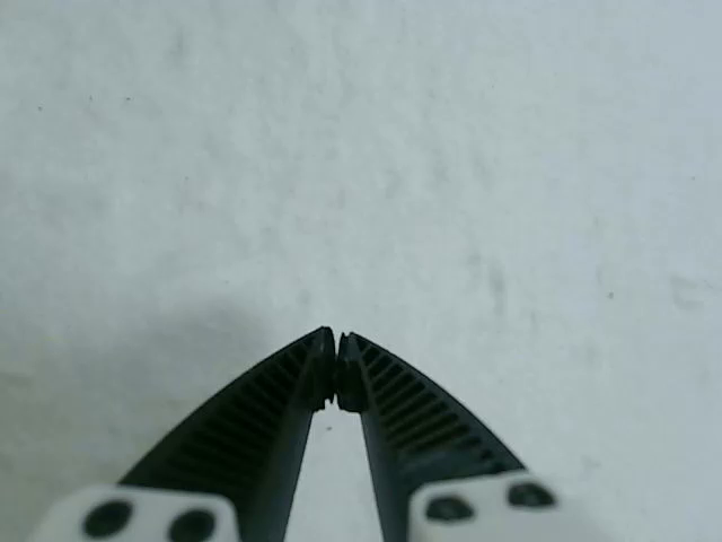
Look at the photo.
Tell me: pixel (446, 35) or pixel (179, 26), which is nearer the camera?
pixel (179, 26)
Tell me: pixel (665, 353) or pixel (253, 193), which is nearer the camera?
pixel (253, 193)
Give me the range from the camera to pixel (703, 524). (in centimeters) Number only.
20.5
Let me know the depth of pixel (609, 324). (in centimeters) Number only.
20.9
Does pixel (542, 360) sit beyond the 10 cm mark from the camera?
Yes.
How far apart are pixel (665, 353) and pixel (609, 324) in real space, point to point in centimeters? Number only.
3.0
